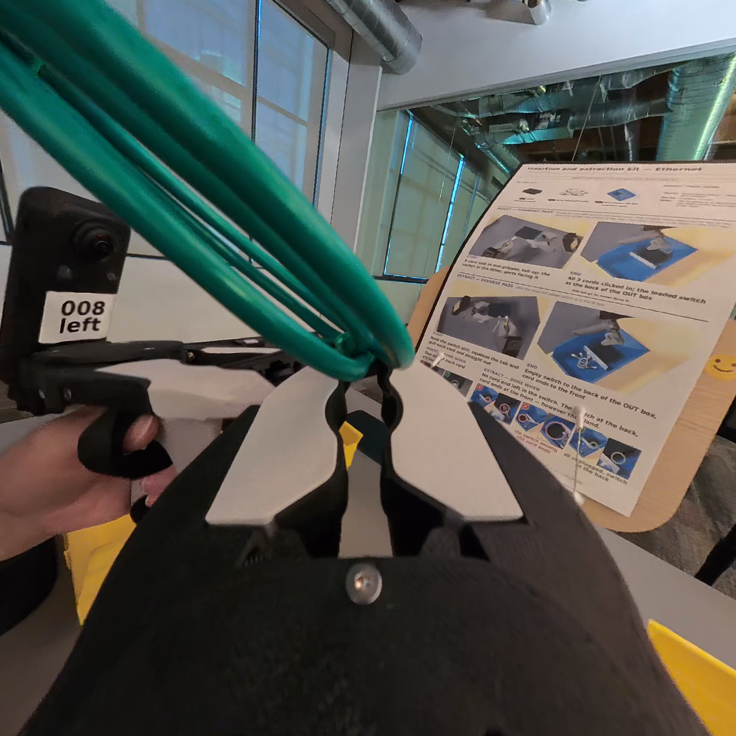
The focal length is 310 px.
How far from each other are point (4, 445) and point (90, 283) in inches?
17.88

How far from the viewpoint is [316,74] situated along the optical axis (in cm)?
288.2

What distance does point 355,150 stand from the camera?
311.3 centimetres

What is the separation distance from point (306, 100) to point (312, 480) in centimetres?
383.8

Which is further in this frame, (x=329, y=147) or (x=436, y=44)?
(x=329, y=147)

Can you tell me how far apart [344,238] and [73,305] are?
349.2 centimetres

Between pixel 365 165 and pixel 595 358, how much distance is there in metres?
3.394

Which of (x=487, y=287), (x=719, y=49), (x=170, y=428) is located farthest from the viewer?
(x=719, y=49)

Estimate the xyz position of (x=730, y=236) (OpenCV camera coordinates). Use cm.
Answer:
(36.3, -13.2, 31.0)

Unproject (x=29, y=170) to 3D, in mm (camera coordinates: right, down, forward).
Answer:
(-2012, -1172, 1835)

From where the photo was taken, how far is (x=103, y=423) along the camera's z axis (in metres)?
0.136

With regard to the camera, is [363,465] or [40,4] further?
[363,465]

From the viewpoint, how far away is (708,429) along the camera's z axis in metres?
0.280

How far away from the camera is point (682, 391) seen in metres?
0.292

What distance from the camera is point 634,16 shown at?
5.998ft

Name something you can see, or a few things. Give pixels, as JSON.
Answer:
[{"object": "coiled green ethernet cord", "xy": [198, 222]}]

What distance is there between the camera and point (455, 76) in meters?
2.533

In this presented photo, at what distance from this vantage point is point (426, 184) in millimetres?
4646
